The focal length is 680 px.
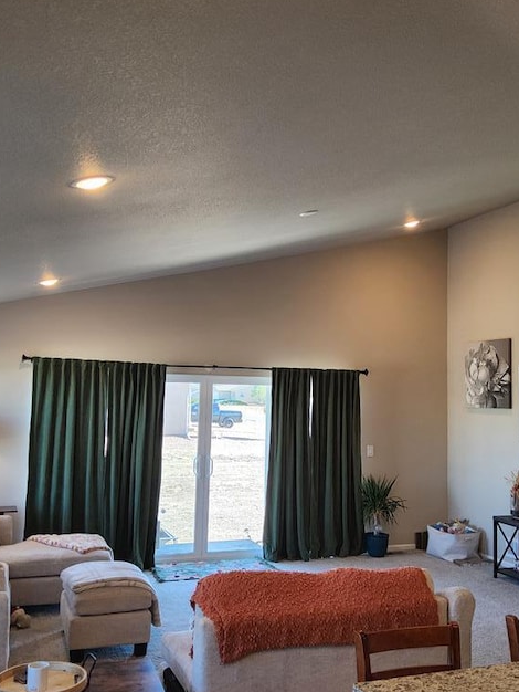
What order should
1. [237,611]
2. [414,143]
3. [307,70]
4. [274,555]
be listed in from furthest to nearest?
1. [274,555]
2. [414,143]
3. [237,611]
4. [307,70]

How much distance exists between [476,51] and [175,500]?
5.41 meters

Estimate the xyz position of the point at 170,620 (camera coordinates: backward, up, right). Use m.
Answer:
(-5.17, -2.09, -0.68)

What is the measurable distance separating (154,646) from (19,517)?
238cm

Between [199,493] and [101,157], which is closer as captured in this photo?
[101,157]

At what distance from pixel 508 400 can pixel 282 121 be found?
5069 millimetres

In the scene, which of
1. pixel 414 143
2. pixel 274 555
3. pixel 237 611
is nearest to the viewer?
pixel 237 611

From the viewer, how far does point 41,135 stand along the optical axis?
2277 millimetres

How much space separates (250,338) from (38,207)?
4283 mm

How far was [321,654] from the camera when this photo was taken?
9.95ft

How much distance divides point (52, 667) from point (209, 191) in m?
2.44

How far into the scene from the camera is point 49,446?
21.0 feet

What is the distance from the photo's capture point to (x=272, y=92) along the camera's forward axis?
98.2 inches

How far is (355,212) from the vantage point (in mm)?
5380

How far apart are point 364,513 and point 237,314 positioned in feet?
8.58

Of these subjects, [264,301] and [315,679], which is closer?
[315,679]

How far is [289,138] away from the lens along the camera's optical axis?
3081 millimetres

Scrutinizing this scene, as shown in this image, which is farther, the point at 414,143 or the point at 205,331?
the point at 205,331

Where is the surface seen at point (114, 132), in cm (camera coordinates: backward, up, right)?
(-241, 75, -51)

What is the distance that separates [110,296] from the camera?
22.5 ft

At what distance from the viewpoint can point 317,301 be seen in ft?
24.9

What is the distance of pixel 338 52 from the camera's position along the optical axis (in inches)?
91.8

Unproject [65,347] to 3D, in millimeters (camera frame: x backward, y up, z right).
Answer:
(-6694, -17, -1883)
